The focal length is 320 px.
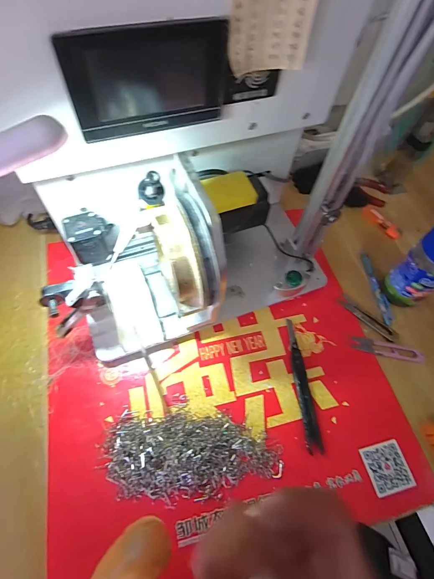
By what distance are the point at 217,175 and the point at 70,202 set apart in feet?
0.619

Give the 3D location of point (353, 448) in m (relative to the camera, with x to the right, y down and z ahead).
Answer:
(0.169, 0.196, 0.391)

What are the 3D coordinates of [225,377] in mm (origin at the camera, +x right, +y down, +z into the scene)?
(12, 118, 425)

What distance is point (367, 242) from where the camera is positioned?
0.561 meters

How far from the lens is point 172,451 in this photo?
1.197 feet

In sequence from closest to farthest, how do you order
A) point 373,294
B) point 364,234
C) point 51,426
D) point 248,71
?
point 248,71
point 51,426
point 373,294
point 364,234

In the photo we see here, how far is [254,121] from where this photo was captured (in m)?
0.355

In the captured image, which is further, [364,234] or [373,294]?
[364,234]

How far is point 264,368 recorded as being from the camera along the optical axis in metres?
0.437

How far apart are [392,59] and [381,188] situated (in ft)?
1.356

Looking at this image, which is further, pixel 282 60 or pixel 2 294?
pixel 2 294

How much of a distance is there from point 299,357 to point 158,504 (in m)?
0.243

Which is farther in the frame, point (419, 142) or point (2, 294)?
point (419, 142)

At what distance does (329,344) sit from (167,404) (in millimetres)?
243

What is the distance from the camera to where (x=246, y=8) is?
0.830ft

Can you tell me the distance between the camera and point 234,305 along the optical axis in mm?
463

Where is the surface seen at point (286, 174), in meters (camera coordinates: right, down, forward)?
(0.109, -0.181, 0.498)

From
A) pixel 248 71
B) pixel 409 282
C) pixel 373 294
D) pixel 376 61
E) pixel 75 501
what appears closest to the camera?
pixel 376 61

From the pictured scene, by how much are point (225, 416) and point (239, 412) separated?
0.061ft

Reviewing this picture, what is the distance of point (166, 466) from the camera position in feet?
1.181

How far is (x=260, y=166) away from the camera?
1.536ft

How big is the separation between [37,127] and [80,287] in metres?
0.172

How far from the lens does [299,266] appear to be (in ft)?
1.632
